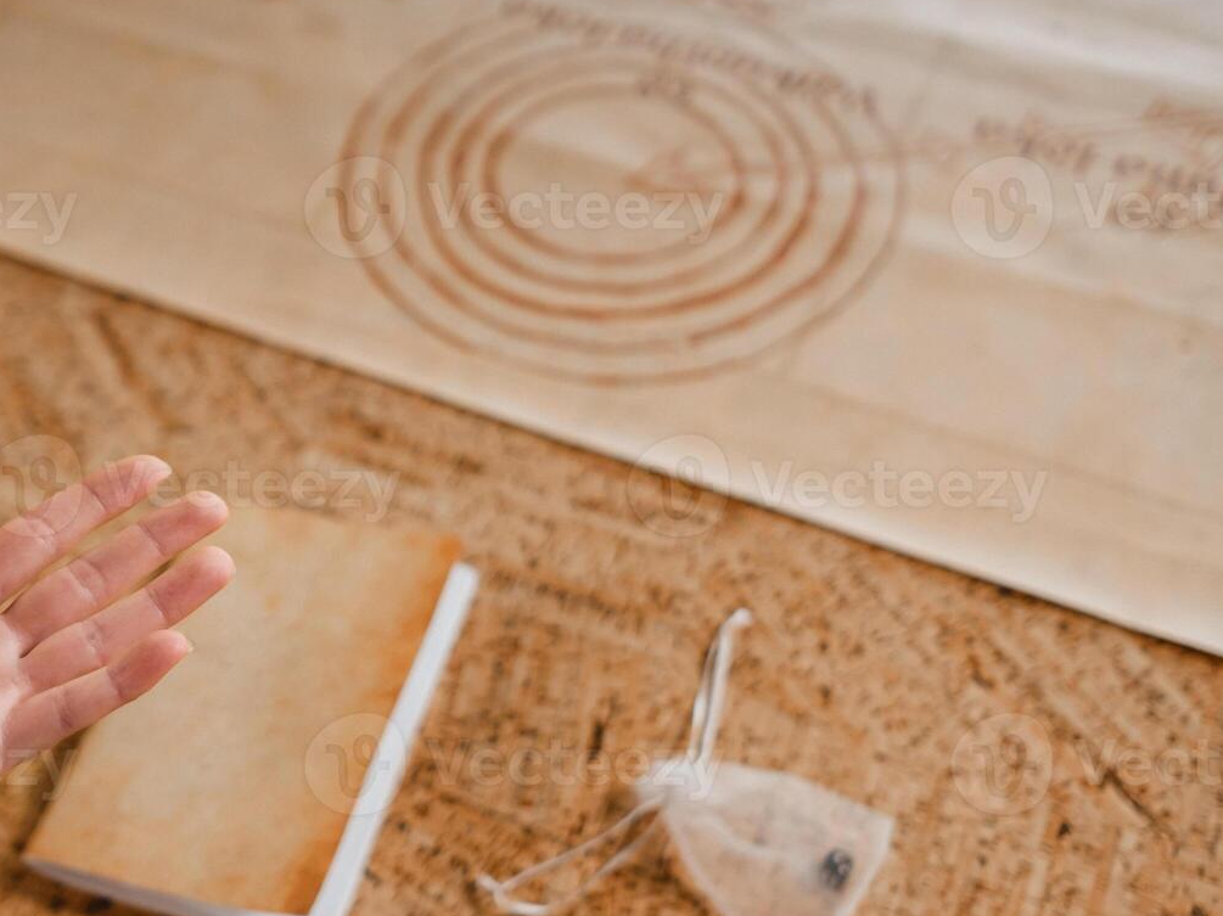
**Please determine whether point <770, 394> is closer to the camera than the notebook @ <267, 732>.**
no

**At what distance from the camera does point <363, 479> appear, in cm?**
roughly 85 cm

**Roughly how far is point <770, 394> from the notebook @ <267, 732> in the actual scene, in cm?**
roughly 32 cm

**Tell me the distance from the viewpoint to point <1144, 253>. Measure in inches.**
roughly 36 in

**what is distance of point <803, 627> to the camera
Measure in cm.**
roughly 79 cm

